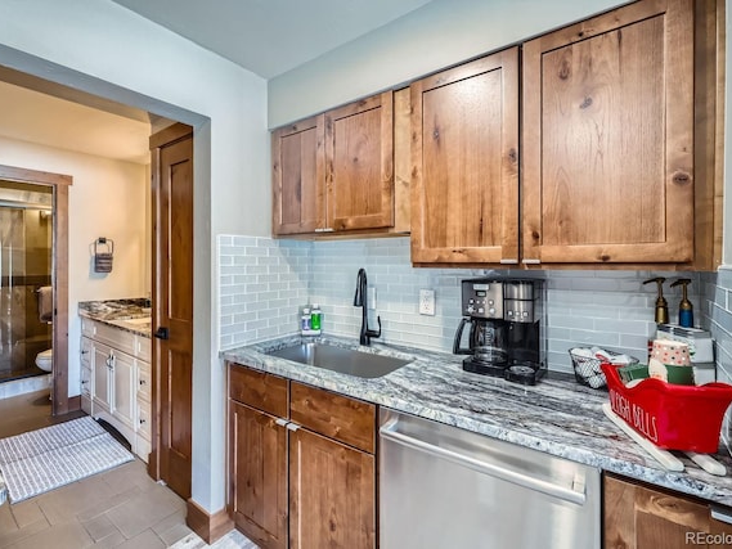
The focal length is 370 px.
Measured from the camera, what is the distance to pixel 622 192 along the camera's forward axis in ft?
3.89

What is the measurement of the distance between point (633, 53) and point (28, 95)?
10.8 feet

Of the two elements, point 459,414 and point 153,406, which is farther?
point 153,406

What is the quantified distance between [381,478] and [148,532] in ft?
4.81

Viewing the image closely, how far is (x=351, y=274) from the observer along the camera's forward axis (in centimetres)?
227

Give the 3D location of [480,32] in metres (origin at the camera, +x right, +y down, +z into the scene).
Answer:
(0.44, -0.92, 1.42)

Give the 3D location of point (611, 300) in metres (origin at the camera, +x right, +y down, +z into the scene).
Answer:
(0.97, 0.10, 1.48)

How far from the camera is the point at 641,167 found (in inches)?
45.4

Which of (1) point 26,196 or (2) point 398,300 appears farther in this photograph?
(1) point 26,196

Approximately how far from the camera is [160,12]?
5.04ft

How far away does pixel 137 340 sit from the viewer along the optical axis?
261 cm

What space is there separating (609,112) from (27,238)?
5203 millimetres

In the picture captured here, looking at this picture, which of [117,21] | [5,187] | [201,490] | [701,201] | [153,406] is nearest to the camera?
[701,201]

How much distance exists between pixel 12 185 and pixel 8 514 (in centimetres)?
310

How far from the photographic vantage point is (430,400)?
1.28 meters

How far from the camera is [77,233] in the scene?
350cm

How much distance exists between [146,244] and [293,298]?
2652 millimetres

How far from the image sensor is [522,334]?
1546mm

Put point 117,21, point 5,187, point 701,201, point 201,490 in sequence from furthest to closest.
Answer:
point 5,187
point 201,490
point 117,21
point 701,201

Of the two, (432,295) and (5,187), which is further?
(5,187)

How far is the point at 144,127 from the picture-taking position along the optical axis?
294 cm

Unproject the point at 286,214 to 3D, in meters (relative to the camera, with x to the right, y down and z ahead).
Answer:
(-0.46, -0.34, 2.08)

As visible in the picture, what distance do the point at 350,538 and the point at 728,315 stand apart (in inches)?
55.7
